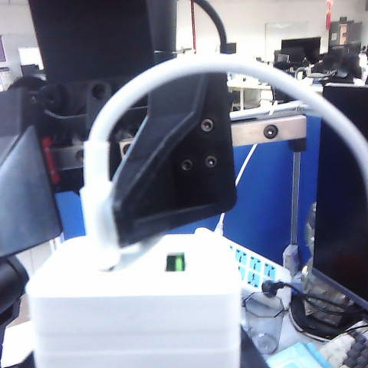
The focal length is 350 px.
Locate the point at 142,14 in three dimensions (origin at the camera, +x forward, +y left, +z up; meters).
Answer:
(0.141, 0.017, 0.068)

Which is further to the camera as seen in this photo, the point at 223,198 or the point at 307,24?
the point at 307,24

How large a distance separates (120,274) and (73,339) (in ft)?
0.062

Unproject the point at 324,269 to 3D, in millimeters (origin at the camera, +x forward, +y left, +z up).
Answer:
(660, -264, -161)

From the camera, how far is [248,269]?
82.1cm

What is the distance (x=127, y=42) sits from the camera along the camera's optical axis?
0.144m

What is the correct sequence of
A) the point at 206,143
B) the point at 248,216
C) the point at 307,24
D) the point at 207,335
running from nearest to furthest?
the point at 207,335 < the point at 206,143 < the point at 248,216 < the point at 307,24

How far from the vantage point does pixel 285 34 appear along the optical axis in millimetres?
5128

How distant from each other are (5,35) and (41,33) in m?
5.433

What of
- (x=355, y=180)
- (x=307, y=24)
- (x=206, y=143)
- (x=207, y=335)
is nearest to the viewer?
(x=207, y=335)

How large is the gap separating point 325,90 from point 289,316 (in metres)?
0.516

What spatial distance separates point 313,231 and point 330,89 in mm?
316

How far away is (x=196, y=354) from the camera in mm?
86

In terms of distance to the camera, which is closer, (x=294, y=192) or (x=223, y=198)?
(x=223, y=198)

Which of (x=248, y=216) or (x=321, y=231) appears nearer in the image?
(x=321, y=231)

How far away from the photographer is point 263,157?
0.849 meters

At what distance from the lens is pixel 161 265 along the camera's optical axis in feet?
0.311

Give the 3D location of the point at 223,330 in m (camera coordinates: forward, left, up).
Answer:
(0.085, -0.010, -0.035)

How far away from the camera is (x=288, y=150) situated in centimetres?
87.4

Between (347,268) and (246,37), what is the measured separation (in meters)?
4.916

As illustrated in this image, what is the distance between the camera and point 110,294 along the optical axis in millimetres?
85

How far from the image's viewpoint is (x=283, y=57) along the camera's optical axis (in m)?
4.815

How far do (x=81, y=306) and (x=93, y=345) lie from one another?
0.010 meters
